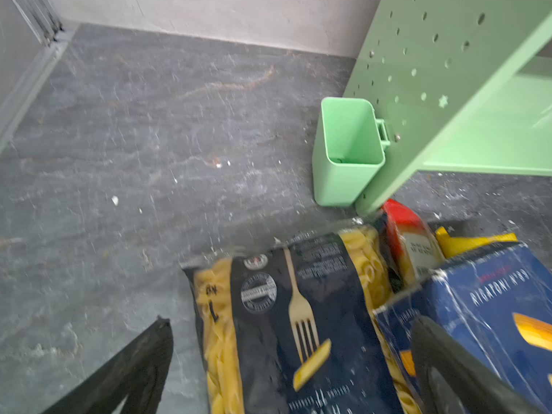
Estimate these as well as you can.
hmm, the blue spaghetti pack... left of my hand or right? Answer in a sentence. To reach the blue spaghetti pack, the hand has to go right.
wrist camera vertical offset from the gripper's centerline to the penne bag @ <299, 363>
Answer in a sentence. The up/down move of the end effector in its own frame that lines it up with the penne bag @ <299, 363> is 9.5 centimetres down.
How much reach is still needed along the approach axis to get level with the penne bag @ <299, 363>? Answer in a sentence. The along-axis distance from the fingertips to the penne bag @ <299, 363> works out to 4.7 centimetres.
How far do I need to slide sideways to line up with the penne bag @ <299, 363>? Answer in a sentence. Lining my fingers up with the penne bag @ <299, 363> takes a sideways move of 0.6 centimetres right.
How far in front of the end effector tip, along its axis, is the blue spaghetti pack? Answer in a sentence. Along the tool axis, the blue spaghetti pack sits beyond the tool tip by 5.8 centimetres.
